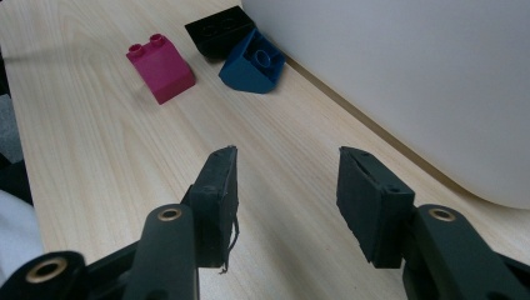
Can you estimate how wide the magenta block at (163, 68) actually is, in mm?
Around 31 mm, I'd say.
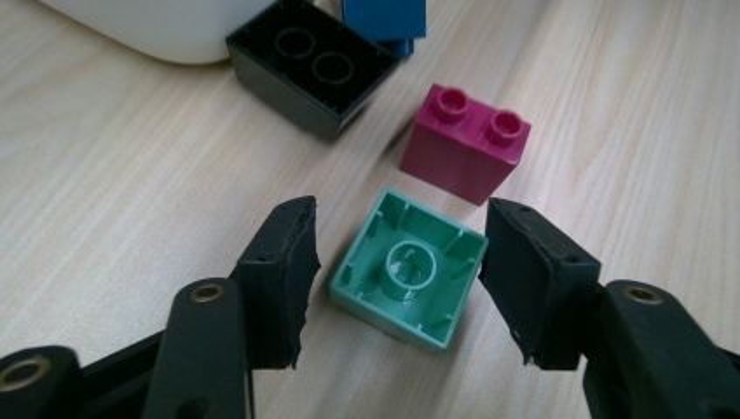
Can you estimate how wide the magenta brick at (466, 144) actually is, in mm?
Around 30 mm, I'd say.
